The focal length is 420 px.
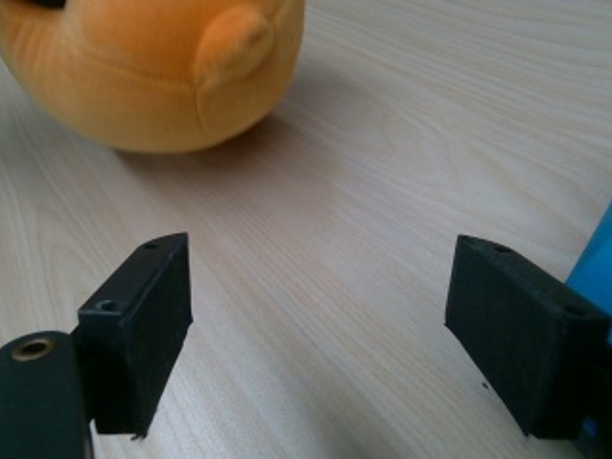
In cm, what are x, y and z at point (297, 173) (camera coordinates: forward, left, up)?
(21.6, 0.5, 2.9)

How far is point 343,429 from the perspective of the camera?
5.44 inches

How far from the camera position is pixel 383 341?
15.4 centimetres

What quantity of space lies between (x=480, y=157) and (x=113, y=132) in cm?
17.0

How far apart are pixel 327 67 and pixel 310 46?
0.104 ft

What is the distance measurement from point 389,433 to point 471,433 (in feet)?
0.081

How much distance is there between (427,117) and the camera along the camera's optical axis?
0.732ft

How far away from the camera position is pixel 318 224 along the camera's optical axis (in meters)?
0.193

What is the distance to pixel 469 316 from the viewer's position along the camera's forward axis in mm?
93

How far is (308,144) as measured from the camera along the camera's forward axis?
0.229m

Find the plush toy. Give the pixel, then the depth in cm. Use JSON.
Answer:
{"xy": [152, 58], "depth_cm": 15.9}

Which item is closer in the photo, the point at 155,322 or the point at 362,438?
the point at 155,322

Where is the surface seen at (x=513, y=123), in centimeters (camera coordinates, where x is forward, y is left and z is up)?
(20.9, -10.1, 5.2)

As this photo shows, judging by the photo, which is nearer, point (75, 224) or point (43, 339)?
point (43, 339)

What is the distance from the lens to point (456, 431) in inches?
5.22

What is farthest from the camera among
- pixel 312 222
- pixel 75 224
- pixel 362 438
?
pixel 75 224

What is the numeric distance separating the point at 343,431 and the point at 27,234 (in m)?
0.205

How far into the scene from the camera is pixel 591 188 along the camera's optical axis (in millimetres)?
178
